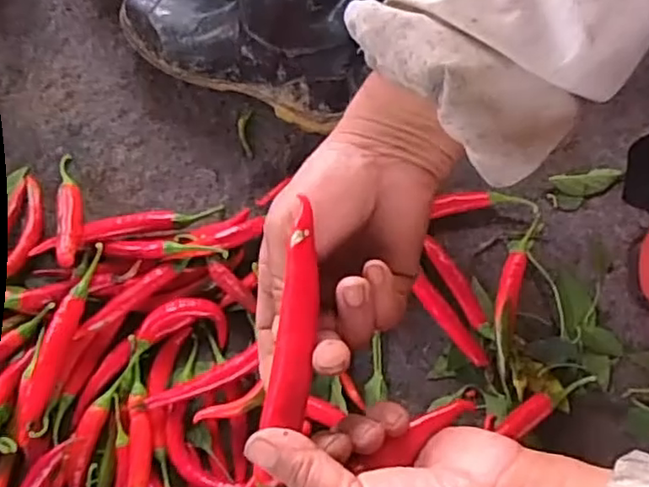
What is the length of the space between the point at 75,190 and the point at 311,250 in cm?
38.7

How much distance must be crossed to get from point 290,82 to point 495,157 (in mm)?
316

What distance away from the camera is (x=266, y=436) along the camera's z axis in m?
0.30

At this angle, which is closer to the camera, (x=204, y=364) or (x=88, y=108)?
(x=204, y=364)

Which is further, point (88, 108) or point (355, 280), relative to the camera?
point (88, 108)

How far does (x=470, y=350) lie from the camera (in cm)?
56.8

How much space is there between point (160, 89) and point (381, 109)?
0.40m

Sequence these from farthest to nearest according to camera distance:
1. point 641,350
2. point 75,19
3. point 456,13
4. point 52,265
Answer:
point 75,19
point 52,265
point 641,350
point 456,13

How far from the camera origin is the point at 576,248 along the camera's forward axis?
1.954 ft

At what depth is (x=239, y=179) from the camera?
0.64m

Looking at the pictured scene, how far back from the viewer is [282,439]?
0.30 meters

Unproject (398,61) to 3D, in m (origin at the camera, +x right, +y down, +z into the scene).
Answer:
(0.034, -0.085, 0.301)

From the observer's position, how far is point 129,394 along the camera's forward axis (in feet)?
1.88

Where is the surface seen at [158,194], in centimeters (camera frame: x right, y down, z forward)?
(-16.6, -4.9, 64.7)

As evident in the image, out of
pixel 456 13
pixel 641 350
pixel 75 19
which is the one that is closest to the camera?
pixel 456 13

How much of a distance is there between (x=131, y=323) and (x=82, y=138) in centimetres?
20.1

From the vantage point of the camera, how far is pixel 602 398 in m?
0.55

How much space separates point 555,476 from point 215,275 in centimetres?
38.3

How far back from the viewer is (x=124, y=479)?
54.2 cm

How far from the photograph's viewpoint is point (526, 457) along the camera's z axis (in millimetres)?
284

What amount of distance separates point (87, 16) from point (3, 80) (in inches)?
4.37

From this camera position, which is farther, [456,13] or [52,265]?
[52,265]

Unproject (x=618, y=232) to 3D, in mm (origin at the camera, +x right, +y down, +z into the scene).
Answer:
(270, -10, 595)
